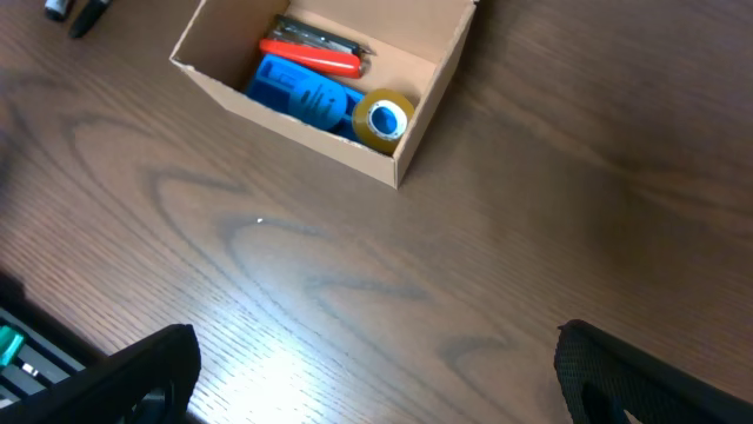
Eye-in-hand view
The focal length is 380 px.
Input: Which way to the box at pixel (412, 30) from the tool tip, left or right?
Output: right
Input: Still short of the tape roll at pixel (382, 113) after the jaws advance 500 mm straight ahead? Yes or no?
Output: no
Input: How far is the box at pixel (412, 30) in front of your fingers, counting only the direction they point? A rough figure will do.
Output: 12 in
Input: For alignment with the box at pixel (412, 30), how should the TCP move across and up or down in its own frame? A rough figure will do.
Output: right: 1 in, up: 3 in
